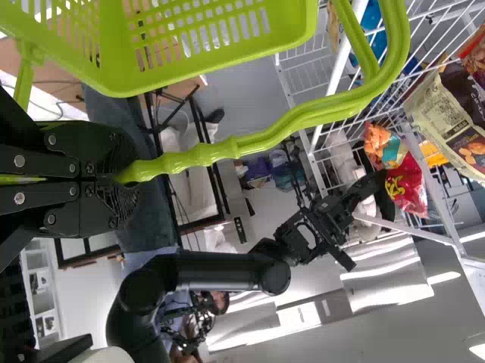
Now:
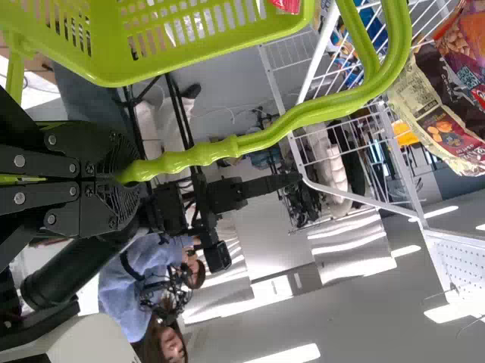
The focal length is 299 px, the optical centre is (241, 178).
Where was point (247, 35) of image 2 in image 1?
moved
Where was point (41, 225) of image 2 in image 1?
on the gripper
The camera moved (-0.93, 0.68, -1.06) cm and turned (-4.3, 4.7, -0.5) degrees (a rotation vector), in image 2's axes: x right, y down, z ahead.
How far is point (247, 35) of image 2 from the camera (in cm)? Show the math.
Same point in image 1: it moved, so can't triangulate
Depth by eye ≈ 31.8 cm
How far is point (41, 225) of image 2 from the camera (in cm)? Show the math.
Same point in image 1: it moves with the camera, so can't triangulate
Depth by eye ≈ 12.4 cm
